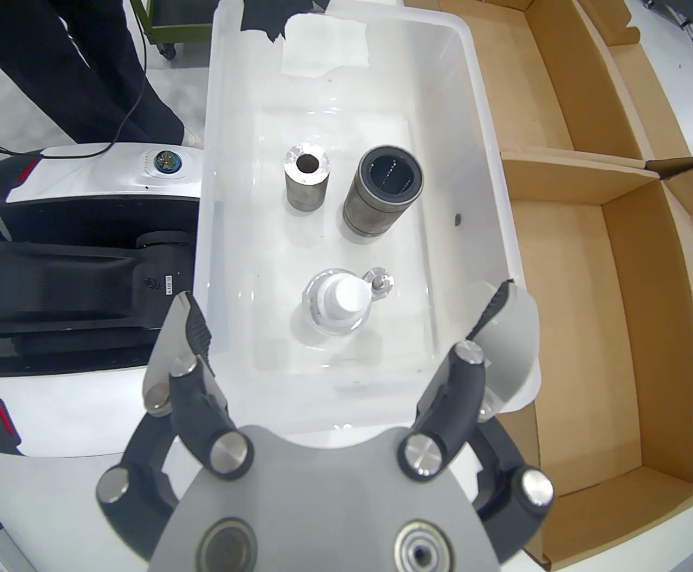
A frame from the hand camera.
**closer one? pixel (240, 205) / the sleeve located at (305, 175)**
Pretty sure it's the sleeve located at (305, 175).

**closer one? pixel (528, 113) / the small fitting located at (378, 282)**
Pretty sure it's the small fitting located at (378, 282).

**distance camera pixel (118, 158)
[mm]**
Roughly 472 mm.

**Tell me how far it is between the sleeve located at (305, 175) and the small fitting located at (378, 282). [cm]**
I get 10.3 cm.

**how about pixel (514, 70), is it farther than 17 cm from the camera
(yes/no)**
Yes.

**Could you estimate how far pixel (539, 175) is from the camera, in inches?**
Pixel (539, 175) sits about 9.2 in away.

